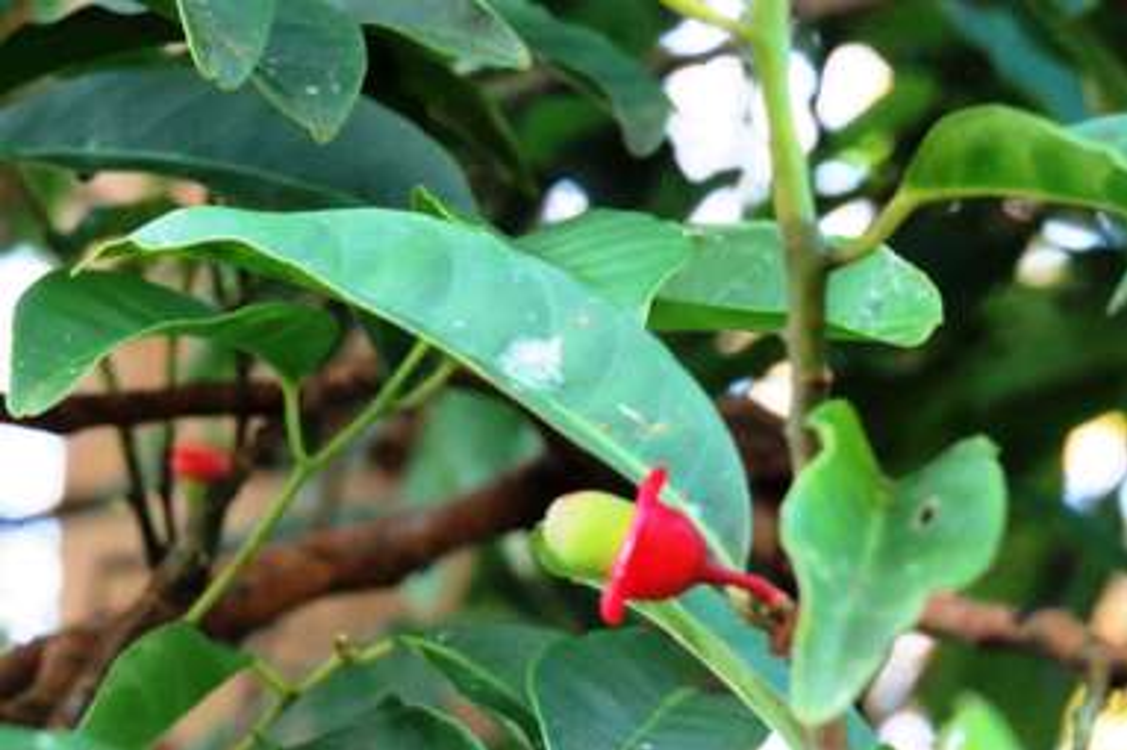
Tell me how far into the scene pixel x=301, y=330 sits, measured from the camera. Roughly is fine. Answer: About 23 inches
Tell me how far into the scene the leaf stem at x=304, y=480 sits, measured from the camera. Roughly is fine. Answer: About 24 inches
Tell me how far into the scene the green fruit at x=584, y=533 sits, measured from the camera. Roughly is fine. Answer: About 18 inches
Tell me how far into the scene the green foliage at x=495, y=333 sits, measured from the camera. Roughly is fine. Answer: About 20 inches
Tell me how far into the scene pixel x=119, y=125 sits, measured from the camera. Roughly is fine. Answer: About 25 inches
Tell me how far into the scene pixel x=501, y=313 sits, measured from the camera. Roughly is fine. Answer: About 20 inches
